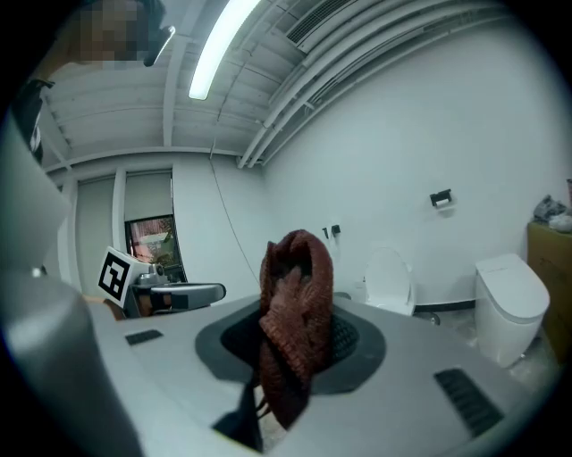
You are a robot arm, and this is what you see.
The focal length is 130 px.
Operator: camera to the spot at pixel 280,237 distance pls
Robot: 8 feet
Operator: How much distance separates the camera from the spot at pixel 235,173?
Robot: 7 feet
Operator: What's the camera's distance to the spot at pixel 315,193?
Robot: 6 feet
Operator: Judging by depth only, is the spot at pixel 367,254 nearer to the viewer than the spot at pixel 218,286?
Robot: no
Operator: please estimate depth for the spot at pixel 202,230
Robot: 5 feet
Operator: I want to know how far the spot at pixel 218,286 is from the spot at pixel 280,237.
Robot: 7 feet
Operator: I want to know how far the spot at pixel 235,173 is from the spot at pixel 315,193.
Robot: 5 feet
